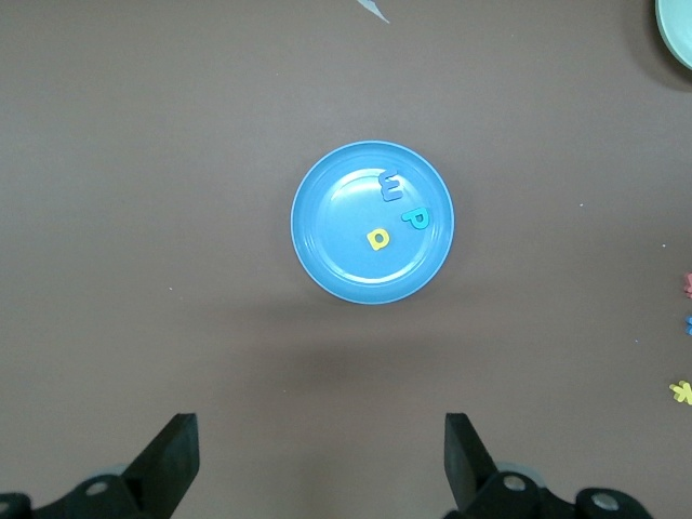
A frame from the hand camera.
Operator: Checking: how far is the spot at pixel (x=170, y=447) from my camera right now?
Robot: It's roughly 126 mm from the lens.
Operator: Work out how far the spot at pixel (x=574, y=273) is from the spot at pixel (x=423, y=349).
Robot: approx 219 mm
Operator: Which of the spot at pixel (x=581, y=502) and the spot at pixel (x=327, y=336) is at the front, depth-wise?
Robot: The spot at pixel (x=581, y=502) is the nearer one.
Operator: Is the spot at pixel (x=622, y=496) more distant from the camera than 190 mm?
Robot: no
Operator: Is the spot at pixel (x=423, y=349) less than 400 mm away from where the picture was taken?
Robot: no
Operator: Distance, the spot at pixel (x=581, y=502) to the spot at pixel (x=170, y=447)?
Robot: 113 mm or so.
Operator: How far does the spot at pixel (x=574, y=273) lie from the point of view of this shot?
Robot: It's about 539 mm away.
Operator: So how far is the spot at pixel (x=622, y=496) from the spot at pixel (x=327, y=336)?
Robot: About 467 mm.
